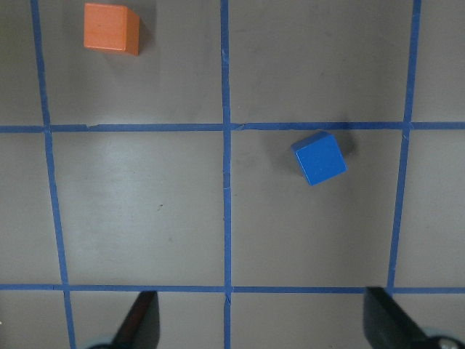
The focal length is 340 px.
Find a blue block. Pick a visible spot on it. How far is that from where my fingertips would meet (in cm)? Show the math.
Where the fingertips would meet: at (258, 296), depth ≈ 16.0 cm
Blue block: at (318, 155), depth ≈ 40.8 cm
Ahead = object depth − fingertip depth = 40.8 − 16.0 = 24.8 cm
Right of the fingertips ≈ 9.0 cm
Down from the fingertips ≈ -8.0 cm
Total distance = √(ahead² + right² + down²) = √(24.8² + 9.0² + (-8.0)²) = 27.6 cm
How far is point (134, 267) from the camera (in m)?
0.502
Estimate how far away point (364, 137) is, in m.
0.452
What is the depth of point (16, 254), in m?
0.503
